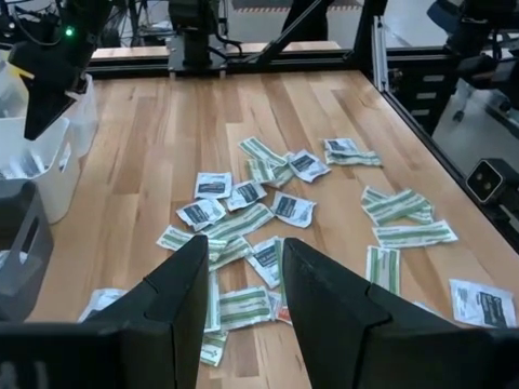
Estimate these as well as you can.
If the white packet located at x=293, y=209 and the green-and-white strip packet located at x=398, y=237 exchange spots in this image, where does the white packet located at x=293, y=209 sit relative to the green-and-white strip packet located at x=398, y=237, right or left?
right
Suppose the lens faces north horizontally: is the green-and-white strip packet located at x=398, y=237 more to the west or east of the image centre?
east
